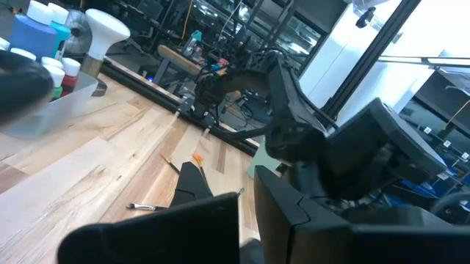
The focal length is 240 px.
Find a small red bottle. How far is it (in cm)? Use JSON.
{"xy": [70, 70], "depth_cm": 39.3}
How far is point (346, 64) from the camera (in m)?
3.791
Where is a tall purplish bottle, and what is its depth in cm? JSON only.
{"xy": [33, 36], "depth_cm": 34.2}
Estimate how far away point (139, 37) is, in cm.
362.1
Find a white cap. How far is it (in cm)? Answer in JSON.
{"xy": [40, 13], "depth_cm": 34.2}
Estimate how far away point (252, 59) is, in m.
0.450
